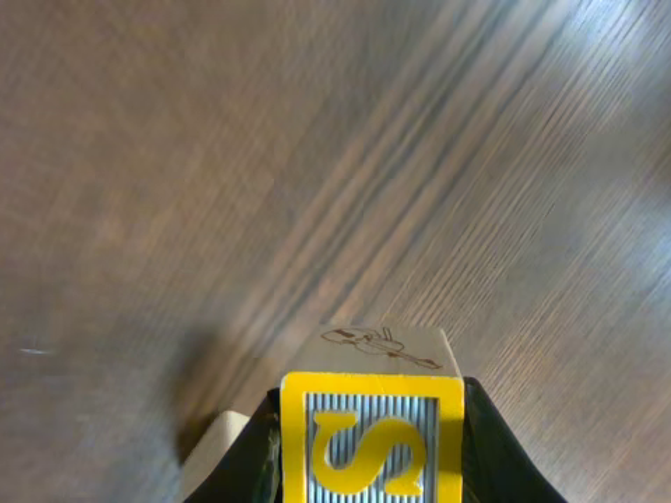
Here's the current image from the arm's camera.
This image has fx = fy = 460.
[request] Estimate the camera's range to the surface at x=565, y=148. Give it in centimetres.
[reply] Approx. 15.1 cm.
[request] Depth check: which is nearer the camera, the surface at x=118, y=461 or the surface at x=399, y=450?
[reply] The surface at x=399, y=450.
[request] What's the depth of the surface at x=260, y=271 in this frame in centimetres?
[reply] Approx. 14.1 cm.
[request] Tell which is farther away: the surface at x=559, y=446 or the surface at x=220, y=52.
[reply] The surface at x=559, y=446.
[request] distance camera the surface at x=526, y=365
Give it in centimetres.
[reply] Approx. 18.1 cm.
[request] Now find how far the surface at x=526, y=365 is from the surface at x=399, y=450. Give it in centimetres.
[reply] Approx. 12.8 cm.
